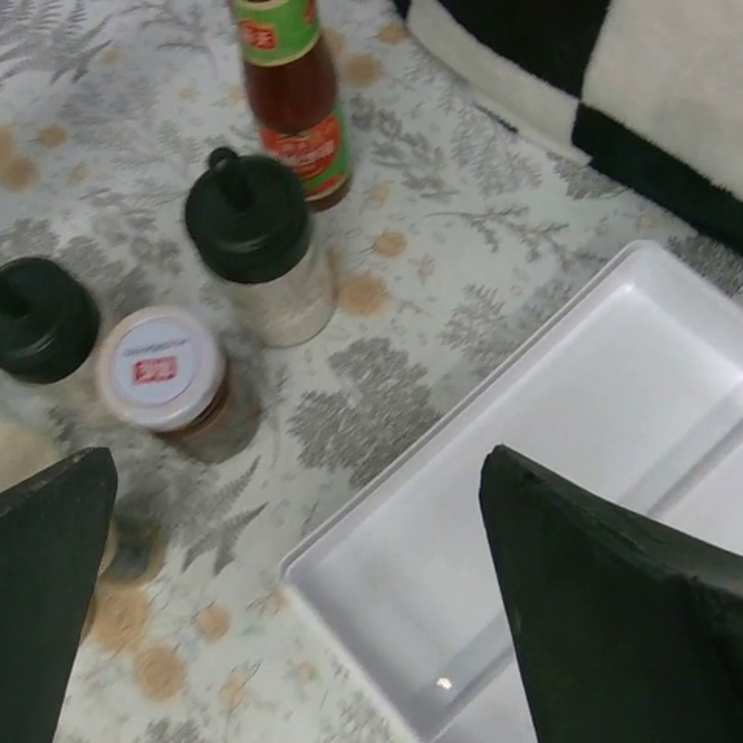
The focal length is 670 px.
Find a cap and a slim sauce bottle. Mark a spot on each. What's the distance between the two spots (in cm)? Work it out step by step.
Cap: pixel (248, 209), depth ≈ 32.0 cm
Slim sauce bottle: pixel (284, 50), depth ≈ 32.1 cm
Difference in the image plane ≈ 8.0 cm
Depth difference = 32.1 - 32.0 = 0.1 cm
Total distance = sqrt(difference in the image plane^2 + depth difference^2) = sqrt(8.0^2 + 0.1^2) = 8.0 cm
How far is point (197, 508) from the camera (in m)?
0.393
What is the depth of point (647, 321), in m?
0.382
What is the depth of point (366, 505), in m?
0.370
